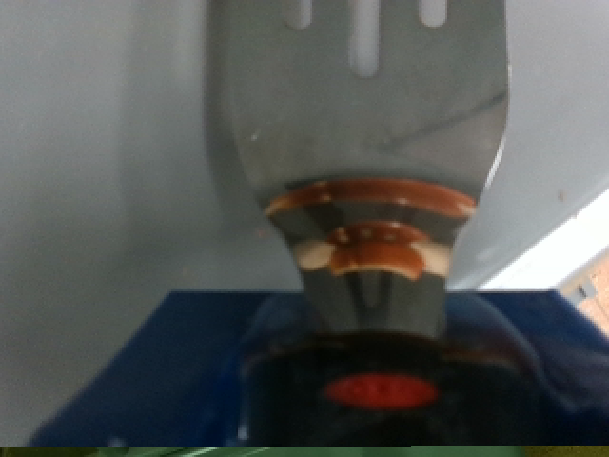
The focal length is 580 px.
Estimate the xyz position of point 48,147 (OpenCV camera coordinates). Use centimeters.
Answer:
(-5.1, -1.5, 11.2)

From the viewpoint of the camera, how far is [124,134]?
11.4 centimetres

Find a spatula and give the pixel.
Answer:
(360, 115)

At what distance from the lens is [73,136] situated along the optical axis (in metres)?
0.113

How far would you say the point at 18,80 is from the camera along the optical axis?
0.111 metres

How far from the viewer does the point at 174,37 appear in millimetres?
113

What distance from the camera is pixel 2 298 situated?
0.115 meters

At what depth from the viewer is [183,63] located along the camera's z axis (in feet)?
0.374

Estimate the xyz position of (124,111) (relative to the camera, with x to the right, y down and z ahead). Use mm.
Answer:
(-37, -22, 113)

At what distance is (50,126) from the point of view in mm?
112

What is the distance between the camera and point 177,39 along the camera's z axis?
0.113m

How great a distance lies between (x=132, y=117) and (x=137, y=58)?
0.037ft
